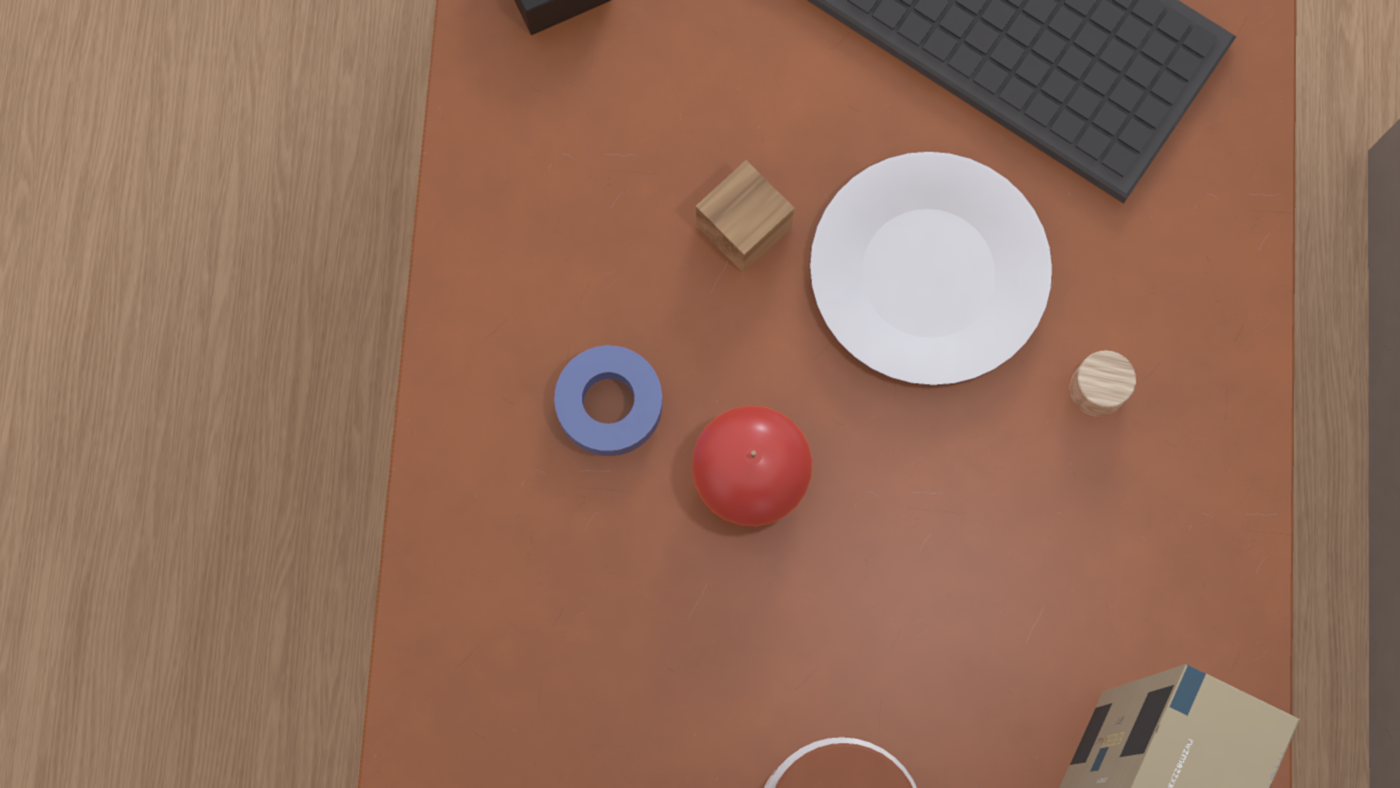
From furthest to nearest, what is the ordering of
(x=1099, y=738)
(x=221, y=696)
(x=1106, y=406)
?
1. (x=221, y=696)
2. (x=1106, y=406)
3. (x=1099, y=738)

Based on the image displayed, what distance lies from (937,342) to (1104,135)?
0.17m

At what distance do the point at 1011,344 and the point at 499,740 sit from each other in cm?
38.9

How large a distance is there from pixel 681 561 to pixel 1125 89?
40.4 cm

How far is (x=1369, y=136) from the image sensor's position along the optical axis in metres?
1.96

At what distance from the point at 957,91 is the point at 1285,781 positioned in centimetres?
46.4

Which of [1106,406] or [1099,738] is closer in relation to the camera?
[1099,738]

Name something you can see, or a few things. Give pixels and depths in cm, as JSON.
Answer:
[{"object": "plate", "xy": [931, 268], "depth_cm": 124.9}]

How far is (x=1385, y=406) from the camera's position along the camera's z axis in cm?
185.8

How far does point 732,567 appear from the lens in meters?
1.22

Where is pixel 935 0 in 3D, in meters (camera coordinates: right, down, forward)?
(0.149, -0.248, 1.272)

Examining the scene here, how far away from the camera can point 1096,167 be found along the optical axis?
1.25 metres

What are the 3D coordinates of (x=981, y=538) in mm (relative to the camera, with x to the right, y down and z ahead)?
(170, 87, 1218)

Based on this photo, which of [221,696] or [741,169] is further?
[221,696]

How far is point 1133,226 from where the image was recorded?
1258mm

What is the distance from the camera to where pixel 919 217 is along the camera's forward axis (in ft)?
4.12

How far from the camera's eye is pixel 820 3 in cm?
127.9

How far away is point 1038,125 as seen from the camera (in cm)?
125.8
